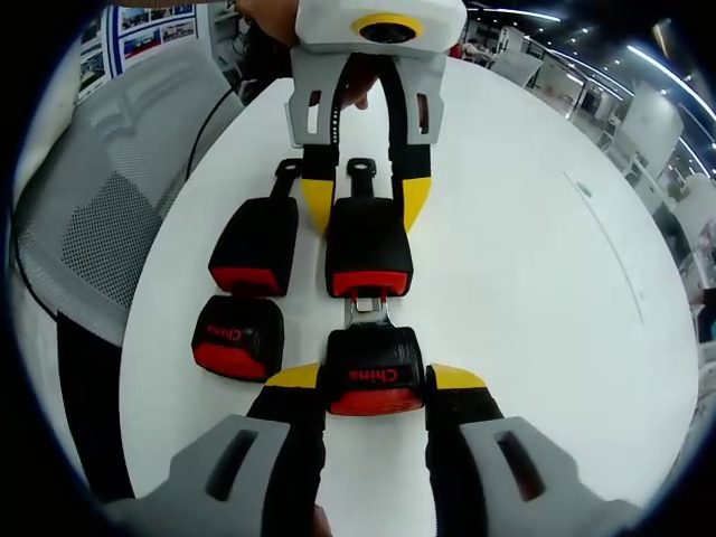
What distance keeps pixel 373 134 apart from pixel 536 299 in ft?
0.903

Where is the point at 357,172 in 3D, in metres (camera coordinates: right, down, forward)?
(-0.007, -0.089, 0.211)

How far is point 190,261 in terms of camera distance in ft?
0.527

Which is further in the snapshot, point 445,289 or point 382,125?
point 382,125

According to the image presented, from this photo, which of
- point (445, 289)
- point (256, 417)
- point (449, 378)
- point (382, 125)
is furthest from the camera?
point (382, 125)

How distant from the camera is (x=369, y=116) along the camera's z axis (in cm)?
31.5

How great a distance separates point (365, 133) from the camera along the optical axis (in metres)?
0.284

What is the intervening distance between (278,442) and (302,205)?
0.184 m

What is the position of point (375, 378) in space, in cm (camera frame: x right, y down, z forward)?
(0.5, 5.4, 10.6)

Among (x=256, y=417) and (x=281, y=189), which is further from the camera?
(x=281, y=189)

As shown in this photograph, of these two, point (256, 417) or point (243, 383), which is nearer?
point (256, 417)

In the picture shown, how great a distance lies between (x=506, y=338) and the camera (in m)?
0.148

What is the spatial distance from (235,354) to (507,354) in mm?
173

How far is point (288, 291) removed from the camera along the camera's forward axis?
0.155m

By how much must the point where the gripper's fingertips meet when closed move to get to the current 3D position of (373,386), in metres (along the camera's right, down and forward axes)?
(0.000, -0.005, -0.021)

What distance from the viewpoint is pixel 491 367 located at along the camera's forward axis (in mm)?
136

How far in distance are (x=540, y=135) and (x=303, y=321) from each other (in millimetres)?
584

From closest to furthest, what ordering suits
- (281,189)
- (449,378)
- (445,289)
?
(449,378) < (445,289) < (281,189)

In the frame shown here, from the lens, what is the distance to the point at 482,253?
18.9 centimetres

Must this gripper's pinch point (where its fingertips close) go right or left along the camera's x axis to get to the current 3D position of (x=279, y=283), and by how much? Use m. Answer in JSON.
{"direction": "left", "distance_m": 0.054}

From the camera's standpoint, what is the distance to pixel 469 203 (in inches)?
8.83

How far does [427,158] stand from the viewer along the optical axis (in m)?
0.138

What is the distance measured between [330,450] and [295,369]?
5.8cm

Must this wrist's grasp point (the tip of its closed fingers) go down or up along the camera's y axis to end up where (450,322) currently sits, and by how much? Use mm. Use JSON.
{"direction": "up", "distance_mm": 24}

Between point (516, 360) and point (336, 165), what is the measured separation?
7.23 inches

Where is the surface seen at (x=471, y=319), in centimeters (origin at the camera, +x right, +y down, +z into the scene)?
(7.6, 3.7, 15.5)

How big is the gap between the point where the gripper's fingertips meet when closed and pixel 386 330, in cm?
2.9
